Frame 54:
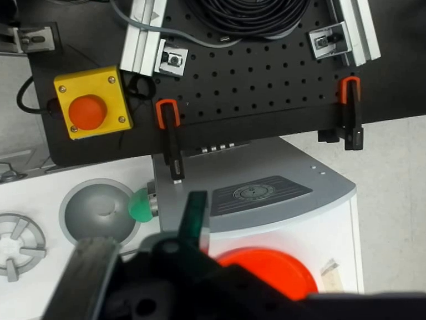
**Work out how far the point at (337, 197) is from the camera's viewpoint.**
482 mm.

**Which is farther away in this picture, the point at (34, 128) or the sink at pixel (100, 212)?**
The point at (34, 128).

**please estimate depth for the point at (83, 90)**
485 mm.

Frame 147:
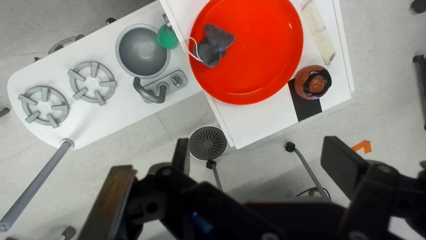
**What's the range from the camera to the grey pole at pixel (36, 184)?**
644 mm.

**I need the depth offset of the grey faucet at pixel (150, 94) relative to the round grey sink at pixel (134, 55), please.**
-123 mm.

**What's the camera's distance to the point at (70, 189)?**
1411 mm.

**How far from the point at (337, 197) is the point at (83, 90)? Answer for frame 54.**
324 mm.

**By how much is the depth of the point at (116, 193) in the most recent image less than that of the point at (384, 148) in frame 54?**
1317 mm.

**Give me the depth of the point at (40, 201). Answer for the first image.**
836 mm.

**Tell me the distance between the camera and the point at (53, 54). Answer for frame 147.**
705 mm.

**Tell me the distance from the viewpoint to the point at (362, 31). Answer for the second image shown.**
1230 mm.

